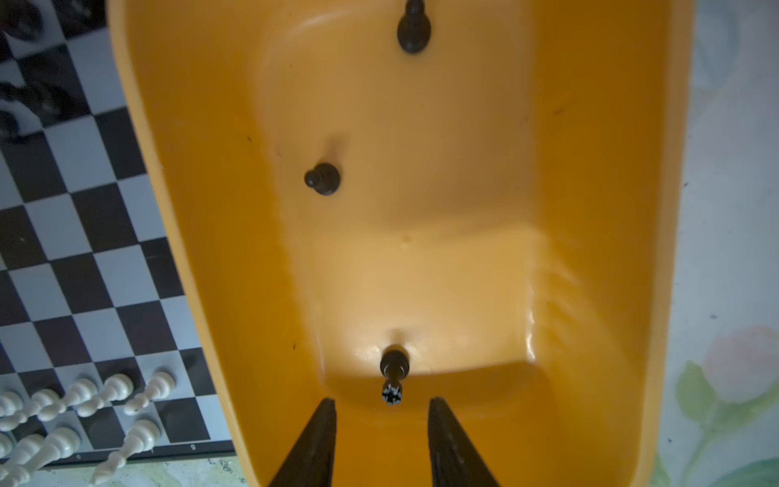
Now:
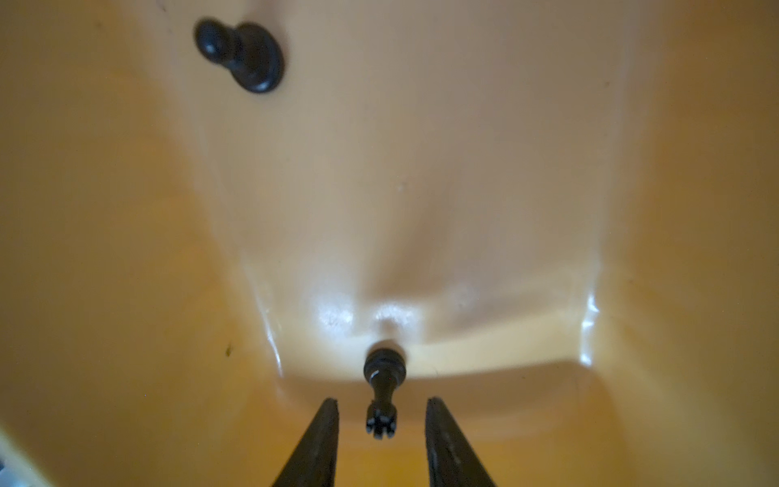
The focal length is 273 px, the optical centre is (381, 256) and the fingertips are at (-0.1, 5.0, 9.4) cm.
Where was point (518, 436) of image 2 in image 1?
[491, 417]
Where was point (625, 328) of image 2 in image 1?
[551, 334]
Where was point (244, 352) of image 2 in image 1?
[303, 349]
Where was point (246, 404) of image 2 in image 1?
[301, 386]
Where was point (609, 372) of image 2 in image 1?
[546, 366]
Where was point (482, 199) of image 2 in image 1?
[453, 254]
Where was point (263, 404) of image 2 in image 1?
[309, 386]
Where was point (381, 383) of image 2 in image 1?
[392, 371]
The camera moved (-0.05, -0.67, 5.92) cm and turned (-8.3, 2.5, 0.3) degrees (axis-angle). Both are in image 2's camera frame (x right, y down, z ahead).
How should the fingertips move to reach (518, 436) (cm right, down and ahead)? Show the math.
Match in image 1: (491, 417)
Lens distortion: small
With the camera's turn undone = (491, 417) rotated by (8.3, -2.5, -0.3) degrees = (471, 365)
Parallax in y = 365 - 436 = -71 px
Pixels from centre = 365 - 256 = 109 px
Depth = (focal length * move down - pixels from centre * move ahead) / parallax = (273 * (-0.67) - 109 * 5.92) / (-71) = (-182.91 - 645.28) / (-71) = -828.19 / (-71) = 11.7 cm
Right of the camera: about 5.9 cm
Down from the camera: about 7.2 cm
Offset = (right, down, depth) - fingertips = (5.9, 7.2, 11.7) - (-0.1, 5.0, 9.4) = (6.0, 2.2, 2.3) cm
Would the fingertips close on that exact spot? no
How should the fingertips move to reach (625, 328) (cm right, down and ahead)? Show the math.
Match in image 1: (551, 334)
Lens distortion: small
With the camera's turn undone = (551, 334) rotated by (8.3, -2.5, -0.3) degrees = (531, 290)
Parallax in x = 531 - 625 = -94 px
Pixels from centre = 531 - 381 = 150 px
Depth = (focal length * move right - pixels from centre * move ahead) / parallax = (273 * (-0.05) - 150 * 5.92) / (-94) = (-13.65 - 888) / (-94) = -901.65 / (-94) = 9.6 cm
Right of the camera: about 8.6 cm
Down from the camera: about 2.3 cm
Offset = (right, down, depth) - fingertips = (8.6, 2.3, 9.6) - (-0.1, 5.0, 9.4) = (8.7, -2.7, 0.2) cm
Would the fingertips close on that exact spot? no
